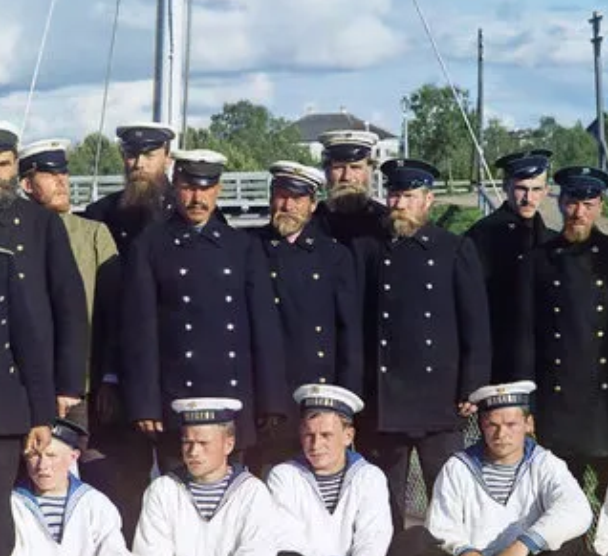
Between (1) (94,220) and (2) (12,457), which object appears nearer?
(2) (12,457)

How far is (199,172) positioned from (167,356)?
28.7 inches

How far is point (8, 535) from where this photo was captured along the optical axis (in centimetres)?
556

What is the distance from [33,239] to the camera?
5.87 m

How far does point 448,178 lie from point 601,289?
4090cm

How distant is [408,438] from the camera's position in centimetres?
645

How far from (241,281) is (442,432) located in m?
1.05

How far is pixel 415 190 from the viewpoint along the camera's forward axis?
6.36 meters

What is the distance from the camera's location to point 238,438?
6206 mm

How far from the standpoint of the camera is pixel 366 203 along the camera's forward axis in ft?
22.5

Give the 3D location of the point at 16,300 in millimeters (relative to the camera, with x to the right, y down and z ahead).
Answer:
(-1012, 82, 5552)

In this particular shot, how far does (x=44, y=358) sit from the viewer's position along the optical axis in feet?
18.3

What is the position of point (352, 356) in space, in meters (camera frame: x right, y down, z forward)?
(0.20, 0.32, 6.43)

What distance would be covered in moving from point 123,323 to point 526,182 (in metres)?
1.73

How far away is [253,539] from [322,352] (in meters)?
0.89

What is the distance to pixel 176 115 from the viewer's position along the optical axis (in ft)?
31.9

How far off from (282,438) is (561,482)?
3.98 ft

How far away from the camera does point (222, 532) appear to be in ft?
19.4

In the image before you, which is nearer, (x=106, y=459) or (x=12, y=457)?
(x=12, y=457)

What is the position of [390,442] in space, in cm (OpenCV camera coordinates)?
(36, 69, 651)
